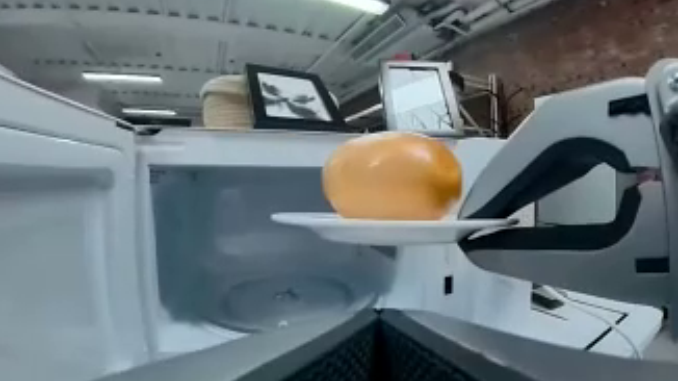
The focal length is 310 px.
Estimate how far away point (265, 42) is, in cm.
365.9
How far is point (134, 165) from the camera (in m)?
0.217
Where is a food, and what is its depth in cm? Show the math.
Pixel: (392, 178)
Endpoints: (323, 175), (460, 175)
Apparent size = 460 − 323 = 137 px
True size ≈ 8.1 cm
Distance from the camera = focal length × true size / apparent size = 310 × 8.1 / 137 = 18.3 cm
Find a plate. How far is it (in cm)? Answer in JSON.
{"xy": [369, 227], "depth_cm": 14.3}
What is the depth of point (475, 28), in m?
3.027
